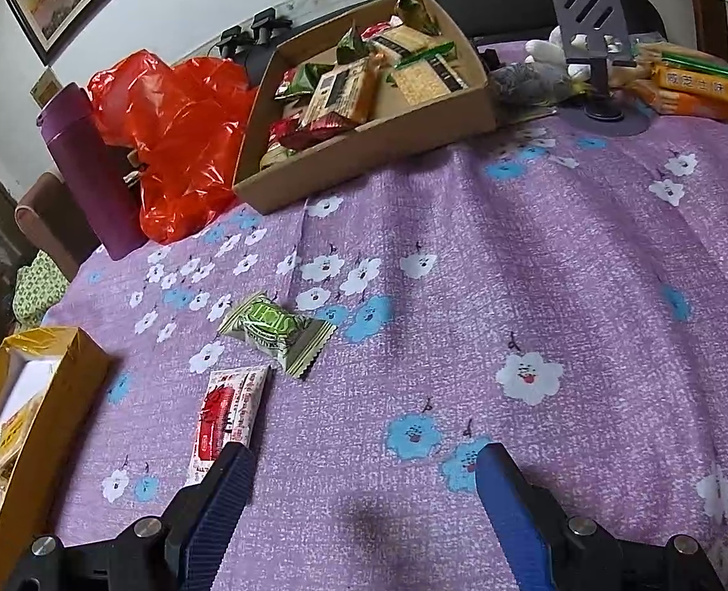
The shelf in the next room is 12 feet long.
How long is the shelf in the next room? 12 feet
Tell me whether the point at (x=83, y=220) is closer to the camera than the point at (x=482, y=161). (Y/N) N.
Which is nearest the camera out of the green candy at pixel (x=276, y=330) and the point at (x=520, y=182)? The green candy at pixel (x=276, y=330).
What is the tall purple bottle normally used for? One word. Drinking
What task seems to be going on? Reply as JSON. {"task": "picking up or sorting wrapped snacks"}
quick q: the red packet at pixel (x=226, y=415) farther from cam than the point at (x=493, y=420)? (Y/N) Y.
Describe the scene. A two-jawed gripper faces a surface covered with a purple cloth patterned with white and blue flowers. A green wrapped snack and a red and white packet lie on the cloth, with part of a yellowish box at the left. Behind them are a purple bottle, a red plastic bag and a cardboard box of packaged snacks.
